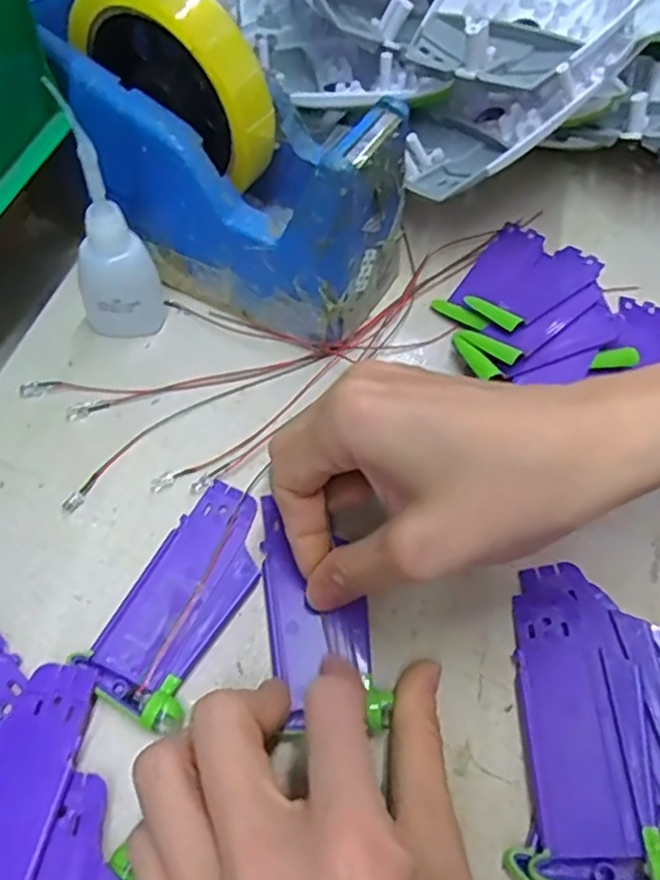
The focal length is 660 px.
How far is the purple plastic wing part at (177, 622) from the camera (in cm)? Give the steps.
Endpoints: (256, 499), (105, 698)
True size ~ 9.2 cm
Apparent size = sqrt((256 - 105)**2 + (698 - 499)**2) = 250 px
Distance = focal length * true size / apparent size = 660 * 9.2 / 250 = 24.3 cm
